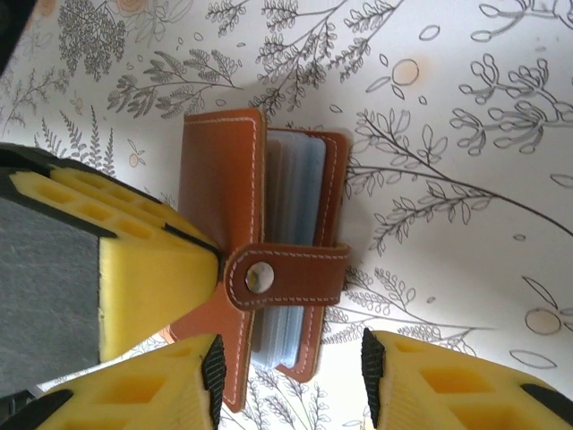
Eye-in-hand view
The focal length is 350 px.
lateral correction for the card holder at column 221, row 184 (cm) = 2.5 left
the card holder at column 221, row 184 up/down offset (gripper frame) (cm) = 2.9 up
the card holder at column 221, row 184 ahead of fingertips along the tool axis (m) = 0.048
